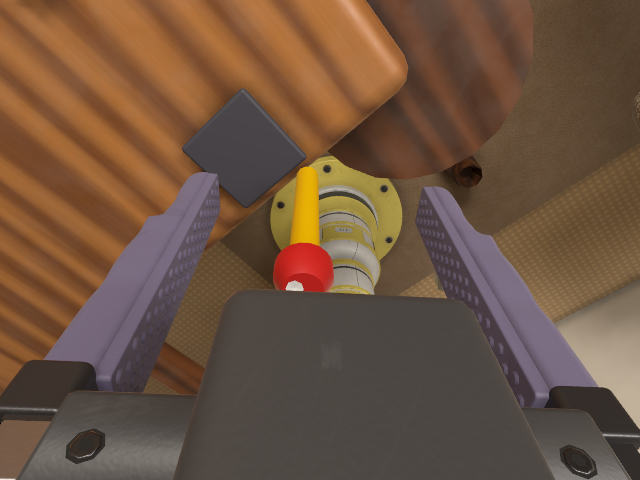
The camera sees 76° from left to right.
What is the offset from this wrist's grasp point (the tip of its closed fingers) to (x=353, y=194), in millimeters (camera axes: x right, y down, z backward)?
(99, -118, -1050)

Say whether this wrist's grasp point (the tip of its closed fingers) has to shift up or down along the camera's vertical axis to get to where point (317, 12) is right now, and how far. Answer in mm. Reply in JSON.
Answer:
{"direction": "up", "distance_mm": 185}

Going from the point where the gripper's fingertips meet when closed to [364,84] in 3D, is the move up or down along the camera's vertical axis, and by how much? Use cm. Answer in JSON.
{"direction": "up", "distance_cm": 13.3}

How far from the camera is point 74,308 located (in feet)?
1.772

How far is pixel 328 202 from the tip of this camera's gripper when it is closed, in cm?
103.4

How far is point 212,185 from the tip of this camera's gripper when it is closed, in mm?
43

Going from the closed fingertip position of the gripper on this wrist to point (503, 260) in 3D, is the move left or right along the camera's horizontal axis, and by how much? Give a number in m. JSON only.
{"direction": "right", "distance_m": 0.054}

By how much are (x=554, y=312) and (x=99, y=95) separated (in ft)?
5.496

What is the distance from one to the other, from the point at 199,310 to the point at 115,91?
4.114 feet

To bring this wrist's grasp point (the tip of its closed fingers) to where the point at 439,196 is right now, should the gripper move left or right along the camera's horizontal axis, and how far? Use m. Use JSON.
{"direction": "right", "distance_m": 0.045}

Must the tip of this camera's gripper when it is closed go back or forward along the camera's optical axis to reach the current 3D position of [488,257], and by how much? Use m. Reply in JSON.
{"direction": "back", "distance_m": 0.047}

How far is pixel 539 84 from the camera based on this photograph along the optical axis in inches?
44.23

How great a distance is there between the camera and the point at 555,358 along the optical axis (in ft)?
0.287

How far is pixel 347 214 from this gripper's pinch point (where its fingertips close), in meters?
0.983

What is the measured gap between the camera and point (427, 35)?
42.8cm

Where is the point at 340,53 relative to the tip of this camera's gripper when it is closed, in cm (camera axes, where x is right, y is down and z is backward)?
(1.9, -15.6, -21.3)

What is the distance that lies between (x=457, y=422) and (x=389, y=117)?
0.468 meters

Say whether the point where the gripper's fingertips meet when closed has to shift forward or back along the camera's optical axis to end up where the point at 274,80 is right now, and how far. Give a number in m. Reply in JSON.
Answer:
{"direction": "forward", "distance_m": 0.225}

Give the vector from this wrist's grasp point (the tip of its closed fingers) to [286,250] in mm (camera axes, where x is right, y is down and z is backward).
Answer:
(-20, 23, -73)

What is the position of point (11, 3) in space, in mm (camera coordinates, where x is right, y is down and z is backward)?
(-269, -206, -358)
